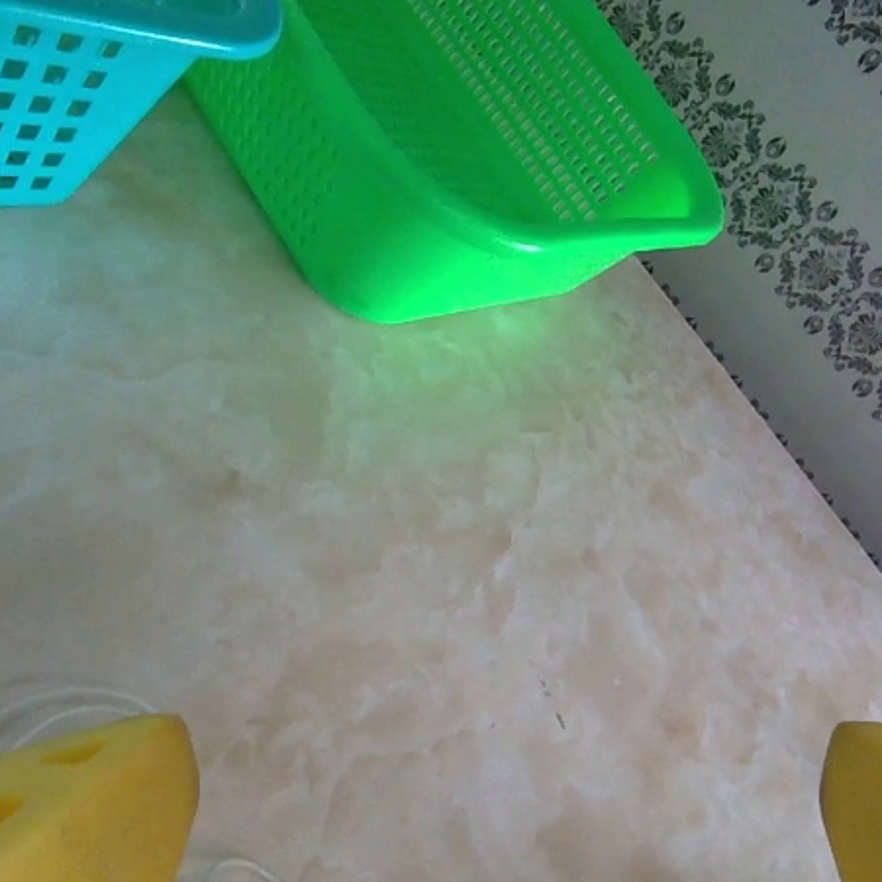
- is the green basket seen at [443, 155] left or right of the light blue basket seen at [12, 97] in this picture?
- Right.
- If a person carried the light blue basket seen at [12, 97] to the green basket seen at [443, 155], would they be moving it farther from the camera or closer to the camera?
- Farther.
